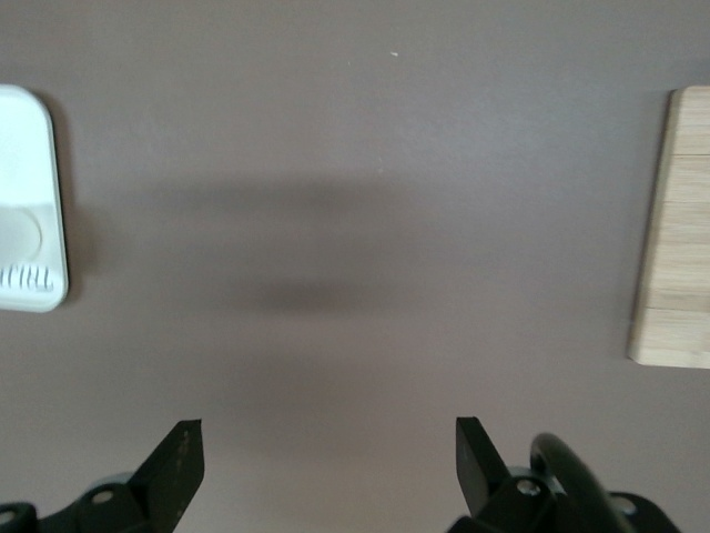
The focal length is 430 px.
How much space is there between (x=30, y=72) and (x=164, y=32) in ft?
0.46

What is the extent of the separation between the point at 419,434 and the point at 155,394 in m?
0.29

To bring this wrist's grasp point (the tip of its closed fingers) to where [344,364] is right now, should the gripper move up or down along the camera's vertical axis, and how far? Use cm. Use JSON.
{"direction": "down", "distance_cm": 3.8}

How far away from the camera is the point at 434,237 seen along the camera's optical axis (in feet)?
1.30

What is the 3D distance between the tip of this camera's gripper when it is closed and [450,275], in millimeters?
264

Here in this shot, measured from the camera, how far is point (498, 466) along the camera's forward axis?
0.12m

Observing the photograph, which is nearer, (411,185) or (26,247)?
(411,185)

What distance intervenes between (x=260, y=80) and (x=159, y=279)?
0.722 feet

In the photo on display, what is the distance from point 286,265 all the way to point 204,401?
0.18 meters

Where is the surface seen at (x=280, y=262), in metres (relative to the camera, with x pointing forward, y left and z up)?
(0.419, 0.075, 0.006)

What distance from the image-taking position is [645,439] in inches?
16.48

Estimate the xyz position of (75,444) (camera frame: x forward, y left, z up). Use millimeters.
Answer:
(497, 329, -206)

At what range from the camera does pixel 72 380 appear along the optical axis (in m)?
0.48

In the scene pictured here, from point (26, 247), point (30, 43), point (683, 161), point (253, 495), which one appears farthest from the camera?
point (253, 495)

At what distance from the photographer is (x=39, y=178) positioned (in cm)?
42.1

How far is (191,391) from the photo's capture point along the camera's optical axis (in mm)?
463

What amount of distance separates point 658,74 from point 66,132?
20.99 inches

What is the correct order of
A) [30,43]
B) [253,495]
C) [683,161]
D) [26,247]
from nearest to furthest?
[683,161]
[30,43]
[26,247]
[253,495]

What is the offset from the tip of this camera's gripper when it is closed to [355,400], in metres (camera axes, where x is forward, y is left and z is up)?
(0.280, -0.009, -0.077)

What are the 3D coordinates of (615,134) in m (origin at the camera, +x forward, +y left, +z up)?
(0.360, -0.218, 0.113)

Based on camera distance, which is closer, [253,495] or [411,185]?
[411,185]

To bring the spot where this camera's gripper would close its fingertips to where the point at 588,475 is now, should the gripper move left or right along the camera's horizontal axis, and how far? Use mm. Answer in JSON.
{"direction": "right", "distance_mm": 68}

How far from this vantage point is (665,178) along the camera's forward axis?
1.167 ft

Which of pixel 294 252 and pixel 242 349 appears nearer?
pixel 294 252

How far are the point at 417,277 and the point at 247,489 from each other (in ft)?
1.02

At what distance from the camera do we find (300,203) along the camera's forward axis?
0.40m

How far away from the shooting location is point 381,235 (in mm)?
402
